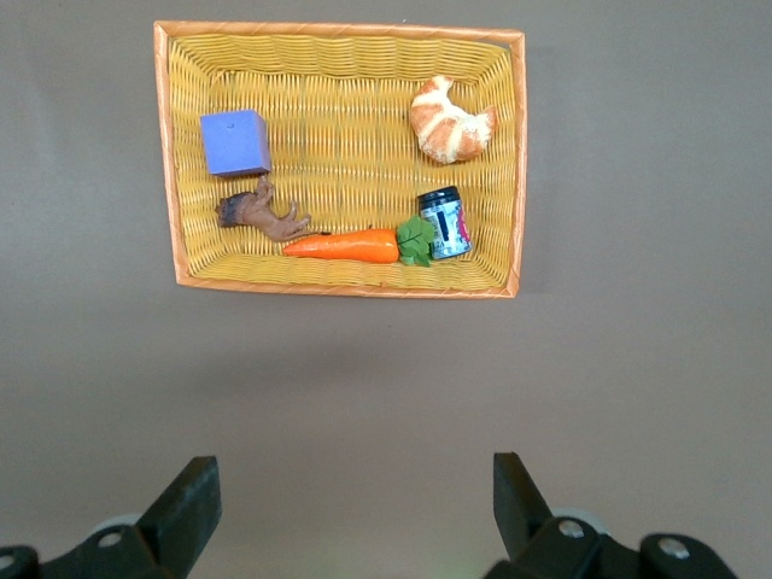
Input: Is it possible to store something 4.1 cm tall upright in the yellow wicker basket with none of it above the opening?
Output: yes
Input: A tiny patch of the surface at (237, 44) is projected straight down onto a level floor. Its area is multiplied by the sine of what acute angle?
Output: approximately 22°
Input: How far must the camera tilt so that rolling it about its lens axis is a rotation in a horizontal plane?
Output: approximately 9°
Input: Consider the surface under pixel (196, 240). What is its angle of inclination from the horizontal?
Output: approximately 67°
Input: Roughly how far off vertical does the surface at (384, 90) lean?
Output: approximately 90°
